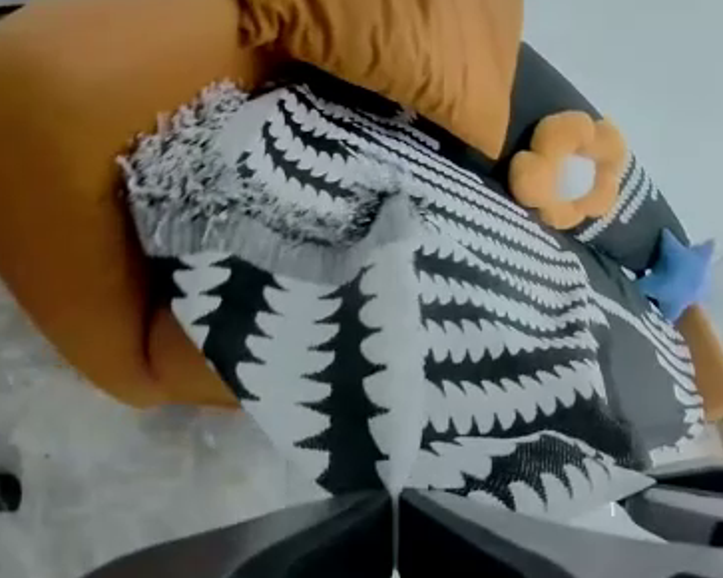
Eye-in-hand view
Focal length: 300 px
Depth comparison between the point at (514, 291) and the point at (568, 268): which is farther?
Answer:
the point at (568, 268)
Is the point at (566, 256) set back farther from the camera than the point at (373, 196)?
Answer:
yes
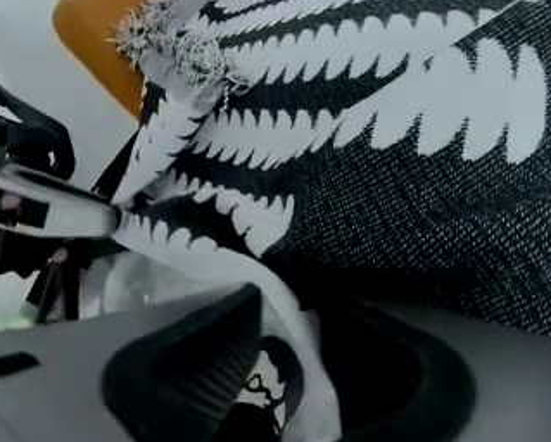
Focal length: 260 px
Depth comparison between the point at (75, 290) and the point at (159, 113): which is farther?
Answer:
the point at (75, 290)
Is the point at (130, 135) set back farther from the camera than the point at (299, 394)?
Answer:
yes
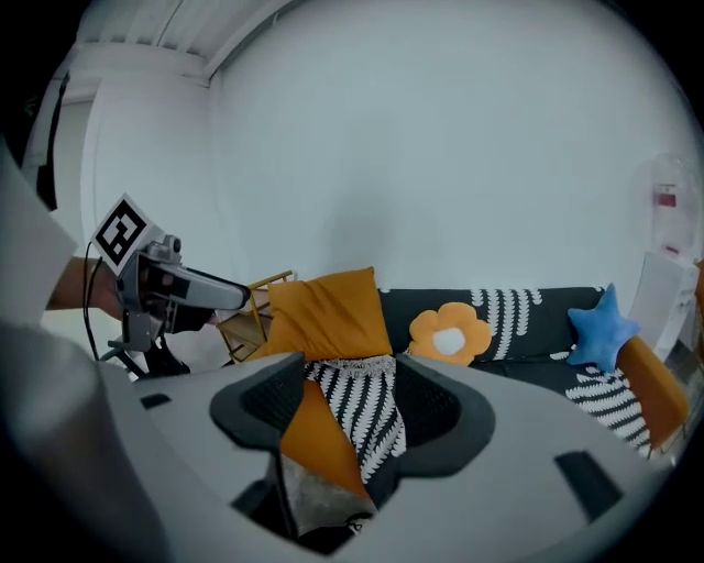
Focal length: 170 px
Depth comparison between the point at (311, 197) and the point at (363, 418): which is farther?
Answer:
the point at (311, 197)
